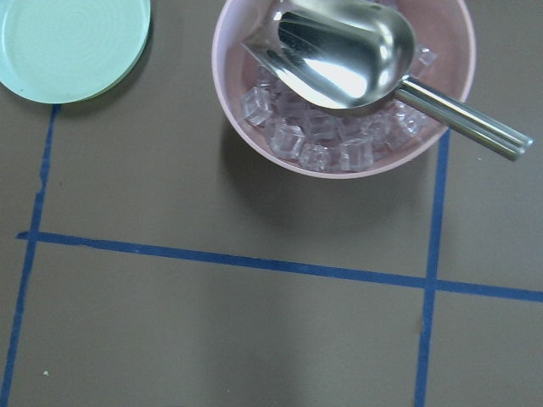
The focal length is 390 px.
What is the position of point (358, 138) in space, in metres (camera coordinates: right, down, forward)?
(0.075, -0.055, 0.336)

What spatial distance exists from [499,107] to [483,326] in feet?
0.678

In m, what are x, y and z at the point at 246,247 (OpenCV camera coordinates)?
(-0.025, 0.044, 0.383)

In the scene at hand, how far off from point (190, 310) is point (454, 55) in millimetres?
324

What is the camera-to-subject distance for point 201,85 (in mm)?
403

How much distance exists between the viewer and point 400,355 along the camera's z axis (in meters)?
0.361

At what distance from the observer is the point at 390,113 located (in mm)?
333

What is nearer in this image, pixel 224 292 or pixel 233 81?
pixel 233 81

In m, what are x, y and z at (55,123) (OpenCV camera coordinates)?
(-0.230, -0.084, 0.415)

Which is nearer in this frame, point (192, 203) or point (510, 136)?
point (510, 136)

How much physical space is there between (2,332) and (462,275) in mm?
458

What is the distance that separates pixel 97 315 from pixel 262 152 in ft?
0.779

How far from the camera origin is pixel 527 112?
0.370 m

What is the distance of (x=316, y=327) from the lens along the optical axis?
0.370 m

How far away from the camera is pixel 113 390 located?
1.254 feet

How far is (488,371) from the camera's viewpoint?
35.2 cm

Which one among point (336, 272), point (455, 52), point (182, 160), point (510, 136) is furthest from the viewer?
point (182, 160)

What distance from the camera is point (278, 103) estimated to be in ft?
1.130

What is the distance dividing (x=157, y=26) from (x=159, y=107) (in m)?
0.088

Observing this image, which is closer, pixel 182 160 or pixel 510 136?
pixel 510 136

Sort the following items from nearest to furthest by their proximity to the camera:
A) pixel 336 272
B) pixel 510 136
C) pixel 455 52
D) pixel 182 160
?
pixel 510 136 < pixel 455 52 < pixel 336 272 < pixel 182 160

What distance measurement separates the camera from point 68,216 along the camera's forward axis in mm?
404

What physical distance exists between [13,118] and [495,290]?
518mm
